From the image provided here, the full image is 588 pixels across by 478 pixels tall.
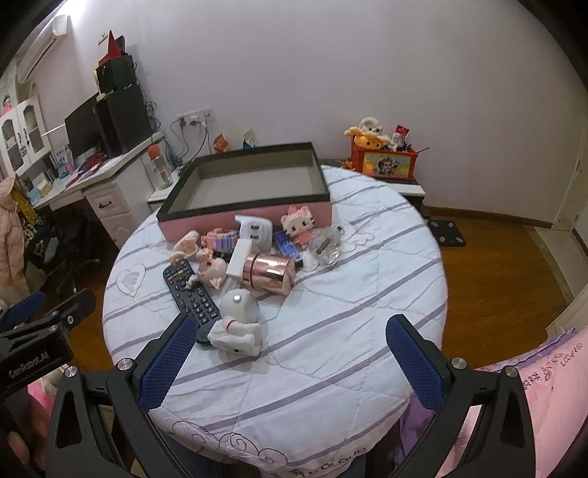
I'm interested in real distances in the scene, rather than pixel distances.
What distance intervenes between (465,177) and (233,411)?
5.837ft

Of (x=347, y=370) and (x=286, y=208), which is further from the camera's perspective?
(x=286, y=208)

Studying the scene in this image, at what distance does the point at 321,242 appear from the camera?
0.994 feet

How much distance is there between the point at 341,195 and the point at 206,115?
1.113 m

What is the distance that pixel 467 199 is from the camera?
1.304 meters

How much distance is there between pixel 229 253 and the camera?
12.37 inches

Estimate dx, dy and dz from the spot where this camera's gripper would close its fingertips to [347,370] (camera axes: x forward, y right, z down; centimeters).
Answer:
(6.7, 5.5, 8.0)

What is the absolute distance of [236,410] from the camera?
0.174 metres

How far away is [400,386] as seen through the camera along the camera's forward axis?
0.575 feet

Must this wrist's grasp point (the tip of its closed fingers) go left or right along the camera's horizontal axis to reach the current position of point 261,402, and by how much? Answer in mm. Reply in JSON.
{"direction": "left", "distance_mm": 28}

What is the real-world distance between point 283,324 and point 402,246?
0.667 feet

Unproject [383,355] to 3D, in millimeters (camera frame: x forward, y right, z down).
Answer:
(201, 96, 107)

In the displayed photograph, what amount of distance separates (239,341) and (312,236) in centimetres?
17.5

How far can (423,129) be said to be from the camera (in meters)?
1.025

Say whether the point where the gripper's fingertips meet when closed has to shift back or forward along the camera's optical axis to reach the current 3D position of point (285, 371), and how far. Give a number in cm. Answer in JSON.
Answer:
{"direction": "forward", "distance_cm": 7.2}

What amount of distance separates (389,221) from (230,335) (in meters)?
0.294

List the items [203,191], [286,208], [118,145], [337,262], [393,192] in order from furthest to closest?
1. [118,145]
2. [203,191]
3. [393,192]
4. [286,208]
5. [337,262]

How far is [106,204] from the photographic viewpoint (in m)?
0.881

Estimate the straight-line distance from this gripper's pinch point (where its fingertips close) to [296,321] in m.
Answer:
0.120

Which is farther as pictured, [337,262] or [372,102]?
[372,102]

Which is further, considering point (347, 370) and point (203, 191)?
point (203, 191)

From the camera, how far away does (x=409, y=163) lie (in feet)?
3.193

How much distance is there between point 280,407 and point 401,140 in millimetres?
1303

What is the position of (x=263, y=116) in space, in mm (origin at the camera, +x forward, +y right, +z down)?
(1091, -146, -752)

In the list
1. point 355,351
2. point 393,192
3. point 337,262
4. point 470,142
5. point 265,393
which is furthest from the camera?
point 470,142

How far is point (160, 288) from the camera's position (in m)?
0.287

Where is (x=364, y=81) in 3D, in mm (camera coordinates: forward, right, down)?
(896, 388, -893)
